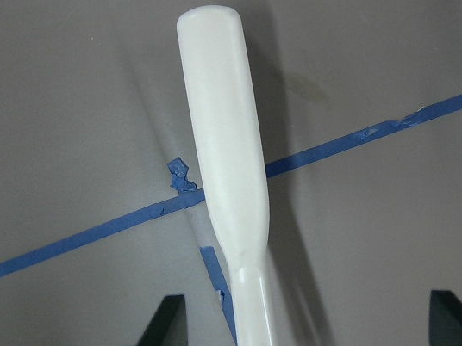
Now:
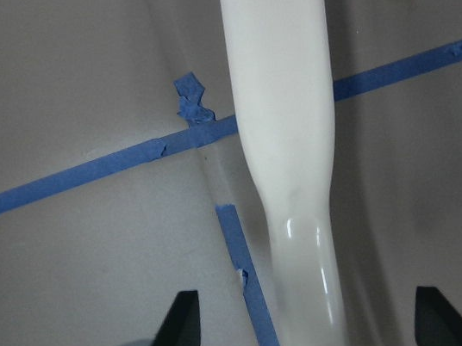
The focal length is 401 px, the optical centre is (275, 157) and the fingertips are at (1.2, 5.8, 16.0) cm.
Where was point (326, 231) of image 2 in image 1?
[265, 277]
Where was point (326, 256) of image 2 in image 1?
[265, 294]
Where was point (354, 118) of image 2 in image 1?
[292, 185]
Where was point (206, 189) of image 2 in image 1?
[193, 237]
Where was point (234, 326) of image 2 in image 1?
[216, 329]
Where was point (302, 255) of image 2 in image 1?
[250, 293]
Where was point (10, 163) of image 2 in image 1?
[56, 223]
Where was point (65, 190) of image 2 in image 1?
[96, 240]
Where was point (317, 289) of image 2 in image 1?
[260, 316]
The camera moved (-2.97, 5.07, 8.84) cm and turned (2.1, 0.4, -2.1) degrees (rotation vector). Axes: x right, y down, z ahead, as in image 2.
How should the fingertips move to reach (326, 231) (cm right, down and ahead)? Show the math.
In image 1: (265, 277)
Lens distortion: small
With the camera's turn undone = (265, 277) rotated by (-2.1, -0.4, 2.1) degrees = (257, 293)
Shift in x = 257 - 326 = -69 px
Pixels from centre = 257 - 275 = -18 px
Depth = (focal length * move right - pixels from centre * move ahead) / shift = (401 * (-2.97) - (-18) * 8.84) / (-69) = (-1190.97 - (-159.12)) / (-69) = -1031.85 / (-69) = 15.0 cm
Right of the camera = (x - centre x) * depth / focal length = (326 - 275) * 15.0 / 401 = 1.9 cm
Down from the camera = (y - centre y) * depth / focal length = (231 - 157) * 15.0 / 401 = 2.8 cm
From the fingertips = (right, down, depth) - fingertips = (1.9, 2.8, 15.0) - (1.2, 5.8, 16.0) = (0.7, -3.0, -1.0) cm
Would closing now pinch that exact spot? no
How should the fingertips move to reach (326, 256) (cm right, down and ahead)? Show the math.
In image 1: (265, 294)
Lens distortion: small
With the camera's turn undone = (265, 294) rotated by (-2.1, -0.4, 2.1) degrees = (257, 310)
Shift in x = 257 - 326 = -69 px
Pixels from centre = 257 - 275 = -18 px
Depth = (focal length * move right - pixels from centre * move ahead) / shift = (401 * (-2.97) - (-18) * 8.84) / (-69) = (-1190.97 - (-159.12)) / (-69) = -1031.85 / (-69) = 15.0 cm
Right of the camera = (x - centre x) * depth / focal length = (326 - 275) * 15.0 / 401 = 1.9 cm
Down from the camera = (y - centre y) * depth / focal length = (256 - 157) * 15.0 / 401 = 3.7 cm
From the fingertips = (right, down, depth) - fingertips = (1.9, 3.7, 15.0) - (1.2, 5.8, 16.0) = (0.7, -2.1, -1.0) cm
Would closing now pinch that exact spot? no
